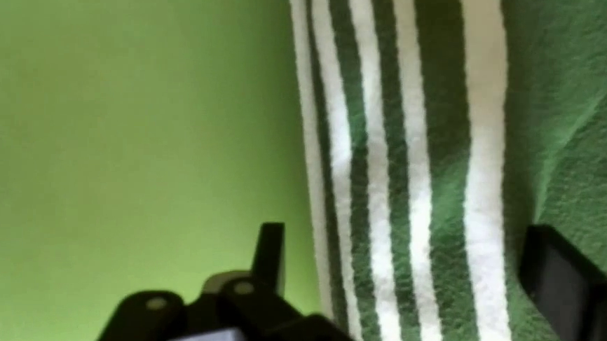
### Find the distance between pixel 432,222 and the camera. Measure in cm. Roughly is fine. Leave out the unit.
14

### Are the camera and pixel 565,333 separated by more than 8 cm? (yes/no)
Yes.

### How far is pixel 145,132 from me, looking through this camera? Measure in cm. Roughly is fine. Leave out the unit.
23

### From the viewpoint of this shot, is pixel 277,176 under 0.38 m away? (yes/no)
Yes.

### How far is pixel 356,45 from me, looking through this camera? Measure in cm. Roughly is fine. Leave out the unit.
14

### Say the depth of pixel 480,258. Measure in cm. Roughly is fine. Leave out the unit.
15

